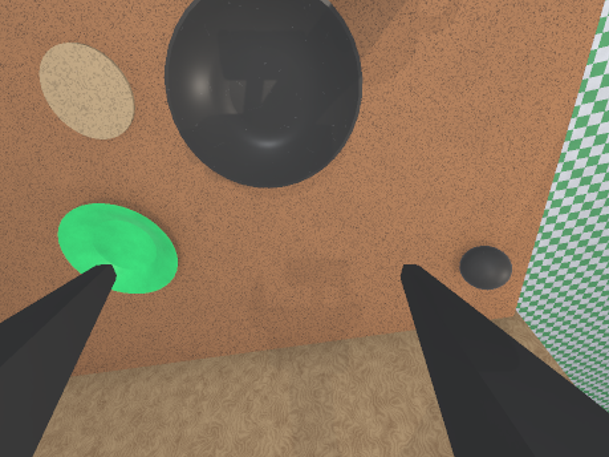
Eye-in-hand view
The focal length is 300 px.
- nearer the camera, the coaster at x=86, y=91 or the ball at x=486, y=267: coaster
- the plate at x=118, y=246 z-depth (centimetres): 39.4
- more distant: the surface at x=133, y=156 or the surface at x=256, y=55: surface at x=133, y=156
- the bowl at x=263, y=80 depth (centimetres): 29.3
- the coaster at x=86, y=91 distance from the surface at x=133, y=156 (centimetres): 7.2
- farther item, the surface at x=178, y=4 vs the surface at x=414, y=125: surface at x=414, y=125
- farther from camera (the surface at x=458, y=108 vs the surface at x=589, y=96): surface at x=589, y=96
